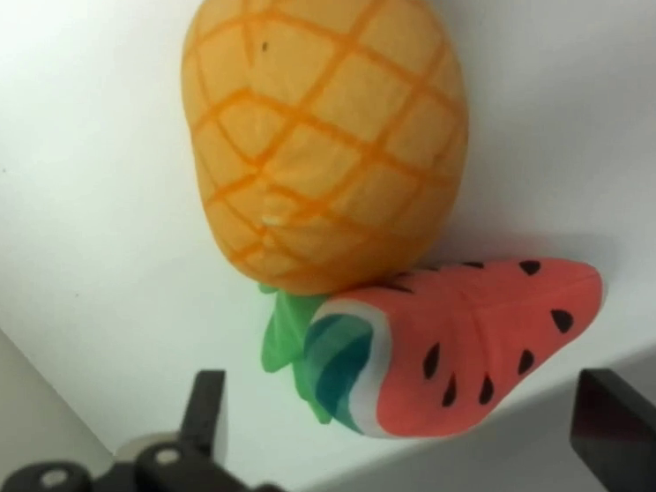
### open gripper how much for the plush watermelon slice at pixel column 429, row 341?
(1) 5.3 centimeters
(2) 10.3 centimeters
1

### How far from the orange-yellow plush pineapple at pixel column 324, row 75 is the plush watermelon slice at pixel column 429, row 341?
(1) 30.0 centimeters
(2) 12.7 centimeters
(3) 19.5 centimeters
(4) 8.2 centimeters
4

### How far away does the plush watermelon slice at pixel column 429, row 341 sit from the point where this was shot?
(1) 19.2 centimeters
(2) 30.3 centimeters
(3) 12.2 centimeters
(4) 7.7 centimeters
1

